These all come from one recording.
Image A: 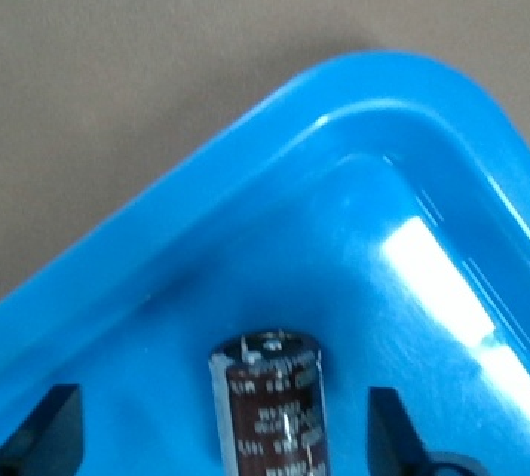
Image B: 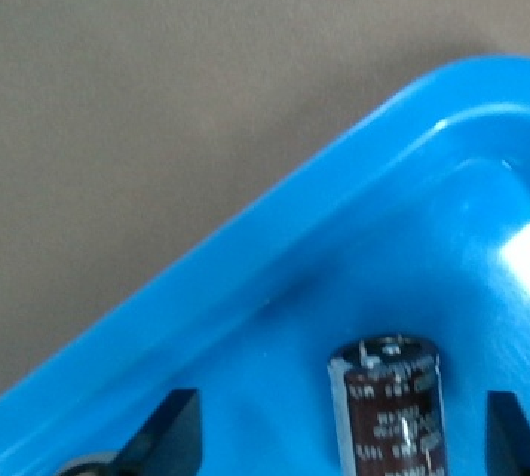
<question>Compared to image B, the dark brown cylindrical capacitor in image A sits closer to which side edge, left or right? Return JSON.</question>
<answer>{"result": "left"}</answer>
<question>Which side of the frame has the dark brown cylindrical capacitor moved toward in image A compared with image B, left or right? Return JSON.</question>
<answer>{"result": "left"}</answer>
